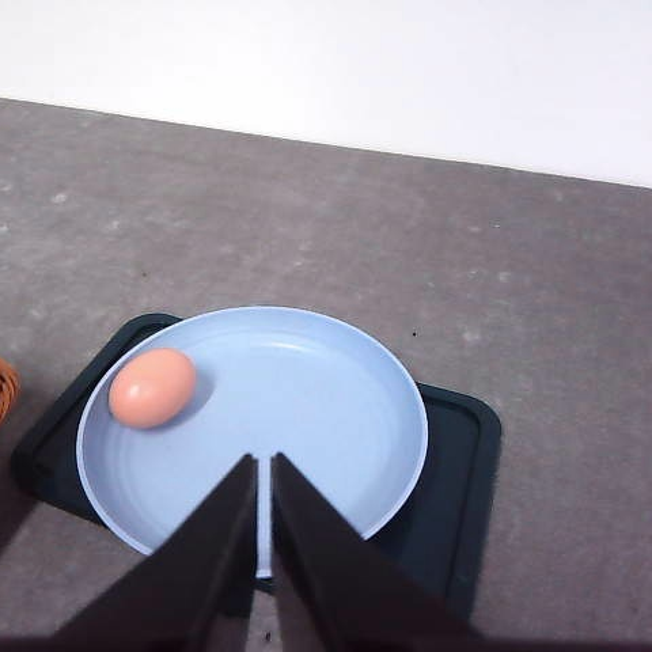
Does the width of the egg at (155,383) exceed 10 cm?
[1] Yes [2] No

2

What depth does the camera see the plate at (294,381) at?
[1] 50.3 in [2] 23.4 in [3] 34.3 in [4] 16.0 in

4

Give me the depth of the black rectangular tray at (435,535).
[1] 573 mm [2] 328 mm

2

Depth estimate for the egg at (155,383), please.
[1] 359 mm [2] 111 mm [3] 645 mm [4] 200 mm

1

